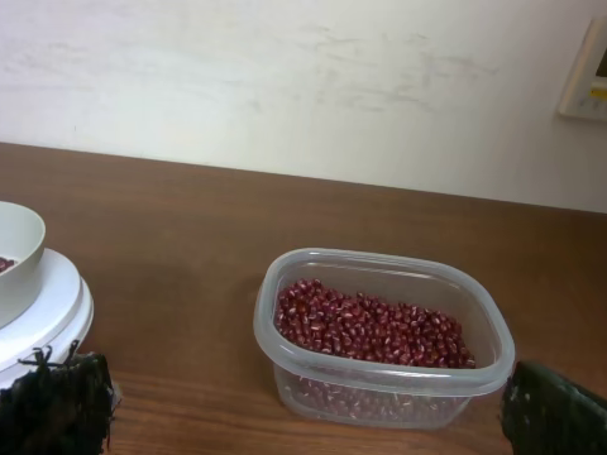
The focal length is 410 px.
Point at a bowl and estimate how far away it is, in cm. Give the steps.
Position in the image: (347, 391)
Edges: (254, 329), (514, 352)
Size in pixels = √((514 − 254)² + (352 − 329)²) = 261 px
Real size ≈ 15.6 cm
Distance from the camera = focal length × real size / size in pixels = 410 × 15.6 / 261 = 24.5 cm
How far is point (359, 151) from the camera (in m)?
0.606
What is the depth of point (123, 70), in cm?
55.7
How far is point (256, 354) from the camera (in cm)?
31.7
